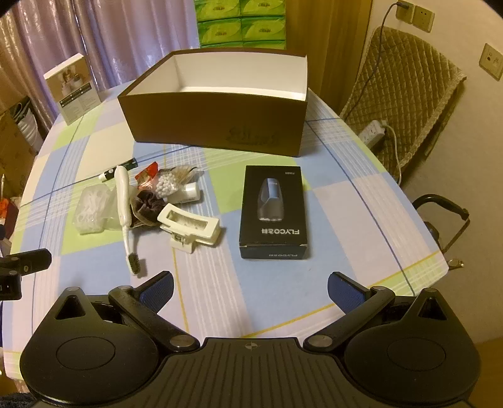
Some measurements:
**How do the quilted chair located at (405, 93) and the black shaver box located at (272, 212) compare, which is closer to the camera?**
the black shaver box

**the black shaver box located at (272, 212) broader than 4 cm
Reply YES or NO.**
YES

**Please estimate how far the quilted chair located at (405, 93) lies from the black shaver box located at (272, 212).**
35.2 in

